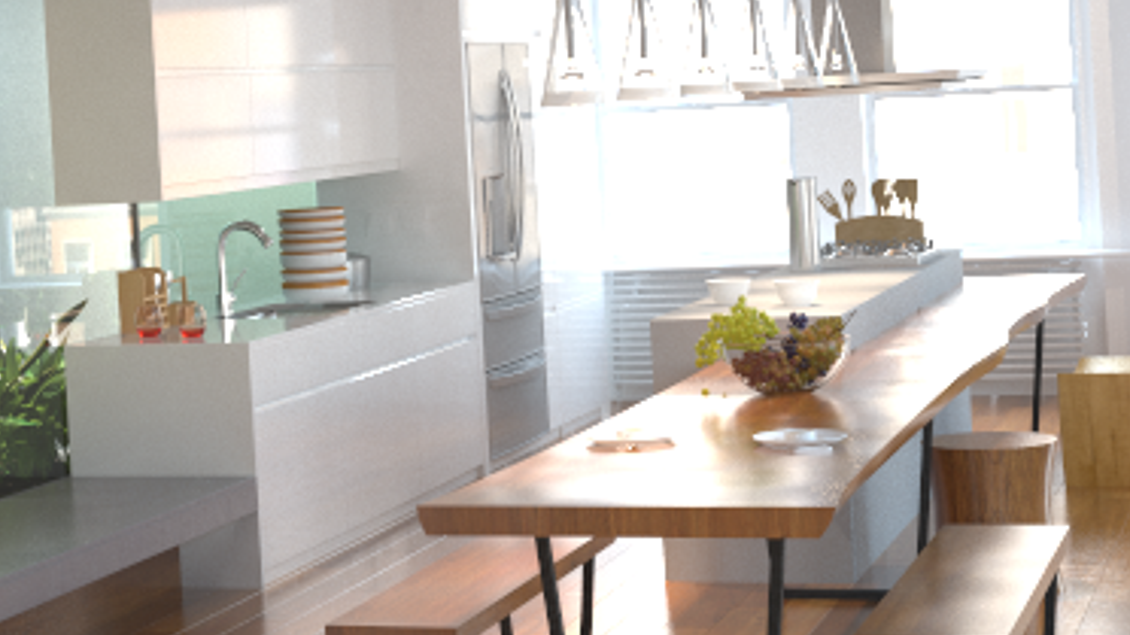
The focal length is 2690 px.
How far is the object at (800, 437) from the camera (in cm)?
641.6
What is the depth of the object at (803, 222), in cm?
1027.2
